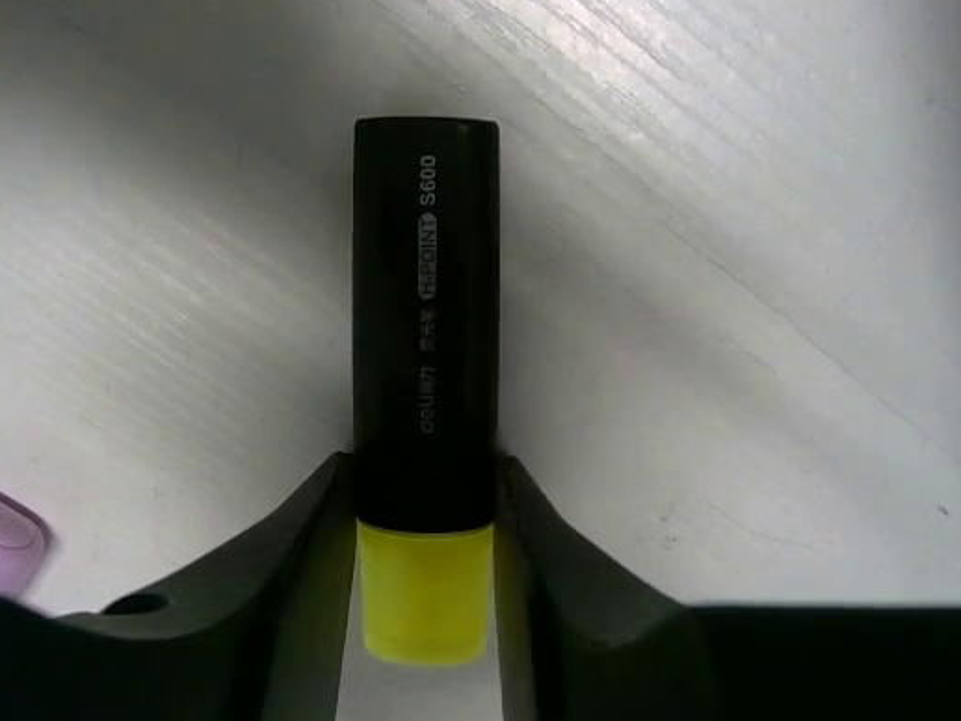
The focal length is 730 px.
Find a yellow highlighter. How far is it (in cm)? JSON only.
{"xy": [426, 171], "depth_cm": 11.8}
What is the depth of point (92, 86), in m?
0.124
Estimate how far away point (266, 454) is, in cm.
14.9
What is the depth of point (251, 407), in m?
0.145
